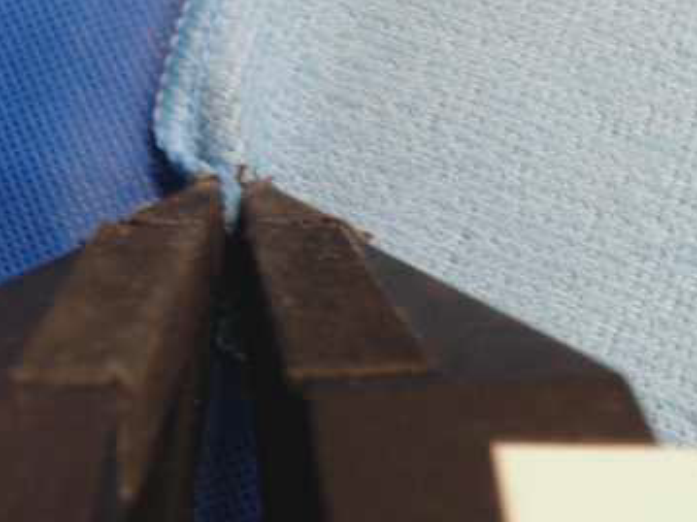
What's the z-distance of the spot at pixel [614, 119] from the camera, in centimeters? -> 14.7
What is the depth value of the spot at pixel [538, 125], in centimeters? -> 14.7
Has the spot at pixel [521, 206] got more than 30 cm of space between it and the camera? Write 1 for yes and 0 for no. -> 0
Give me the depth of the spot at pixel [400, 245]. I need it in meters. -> 0.143
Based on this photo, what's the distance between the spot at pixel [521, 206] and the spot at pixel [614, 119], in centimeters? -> 1.6
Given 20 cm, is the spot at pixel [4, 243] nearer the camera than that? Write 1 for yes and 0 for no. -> 1
